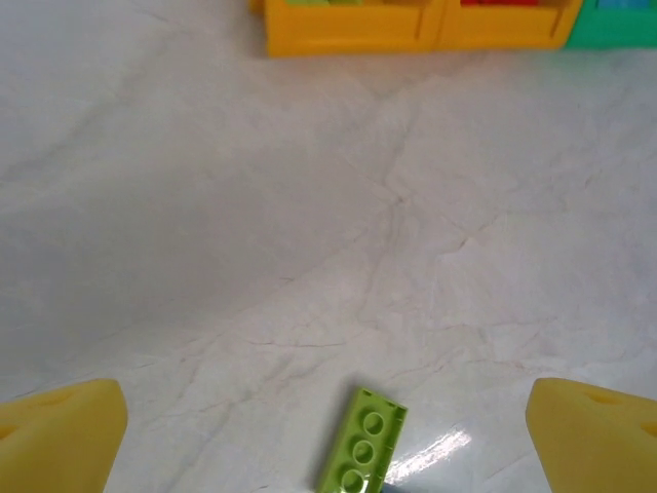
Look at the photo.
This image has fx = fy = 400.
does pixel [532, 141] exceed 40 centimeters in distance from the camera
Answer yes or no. no
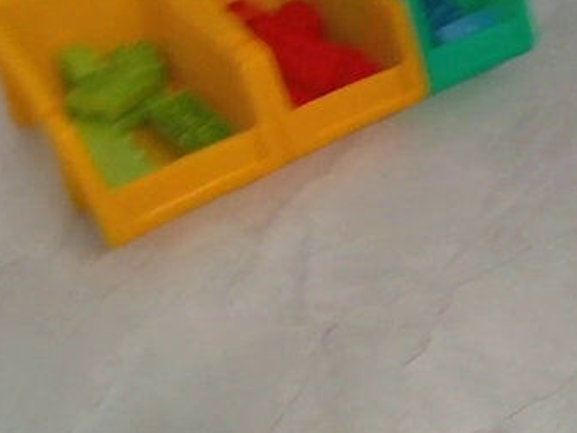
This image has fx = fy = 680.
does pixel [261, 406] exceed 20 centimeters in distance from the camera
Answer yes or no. yes
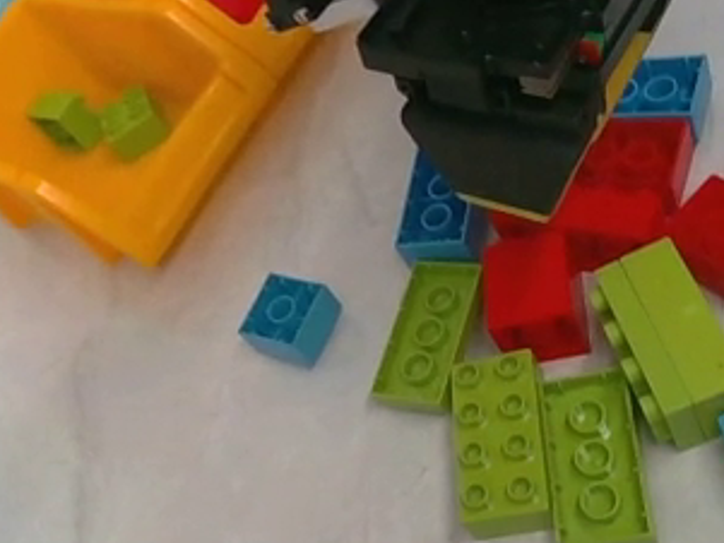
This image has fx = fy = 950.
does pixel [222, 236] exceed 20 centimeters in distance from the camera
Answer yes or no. yes
